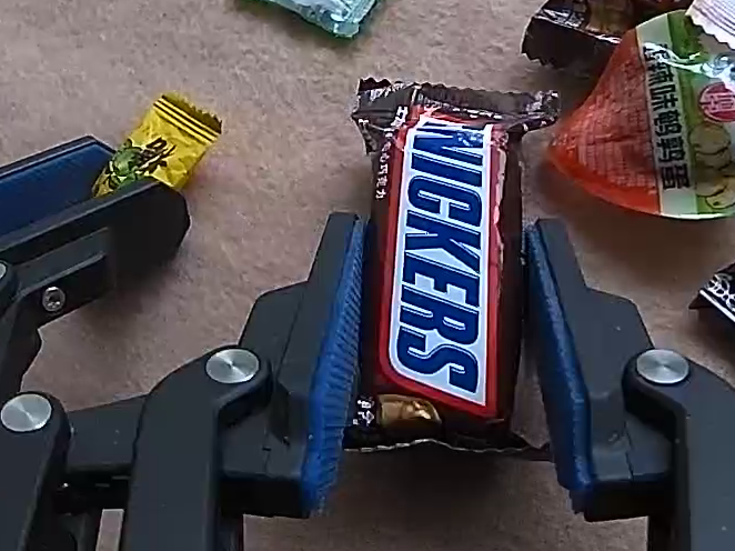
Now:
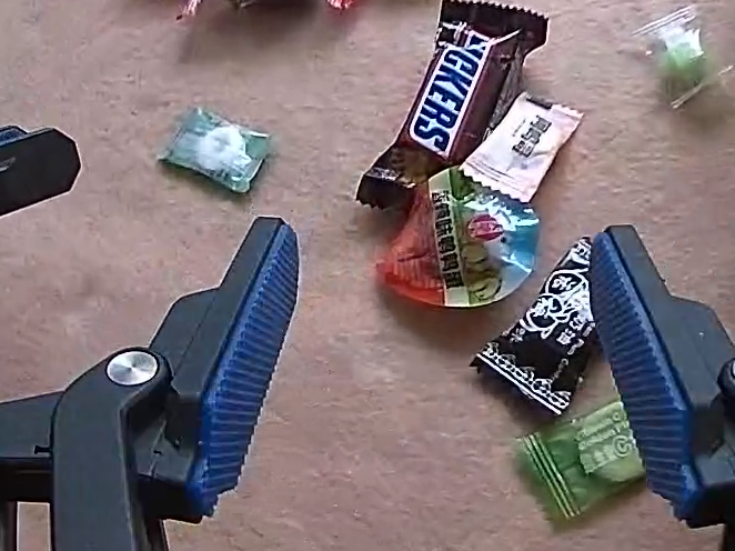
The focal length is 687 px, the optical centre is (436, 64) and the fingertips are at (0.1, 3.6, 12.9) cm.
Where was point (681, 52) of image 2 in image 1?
out of view
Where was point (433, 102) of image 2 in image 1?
out of view
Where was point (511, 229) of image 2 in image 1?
out of view
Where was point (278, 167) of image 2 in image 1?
[399, 5]
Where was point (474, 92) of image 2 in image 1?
out of view
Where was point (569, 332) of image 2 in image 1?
out of view
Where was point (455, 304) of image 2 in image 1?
[675, 214]
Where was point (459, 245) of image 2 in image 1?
[687, 125]
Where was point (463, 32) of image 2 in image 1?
out of view
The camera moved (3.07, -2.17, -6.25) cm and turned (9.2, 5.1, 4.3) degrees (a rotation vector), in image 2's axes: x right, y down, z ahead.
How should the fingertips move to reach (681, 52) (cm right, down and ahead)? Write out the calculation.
Same point in image 1: out of view, so can't triangulate
Estimated depth: about 21.7 cm
Right of the camera: about 8.1 cm
Down from the camera: about -0.4 cm
Offset = (right, down, depth) - fingertips = (8.1, -0.4, 21.7) - (0.1, 3.6, 12.9) = (8.0, -4.0, 8.8) cm
Between the fingers? no
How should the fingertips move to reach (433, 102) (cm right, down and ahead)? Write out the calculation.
Same point in image 1: out of view, so can't triangulate
Estimated depth: about 21.5 cm
Right of the camera = (x - centre x) * depth / focal length = (433 - 436) * 21.5 / 687 = -0.1 cm
Down from the camera = (y - centre y) * depth / focal length = (102 - 64) * 21.5 / 687 = 1.2 cm
Offset = (right, down, depth) - fingertips = (-0.1, 1.2, 21.5) - (0.1, 3.6, 12.9) = (-0.2, -2.4, 8.6) cm
Between the fingers? no
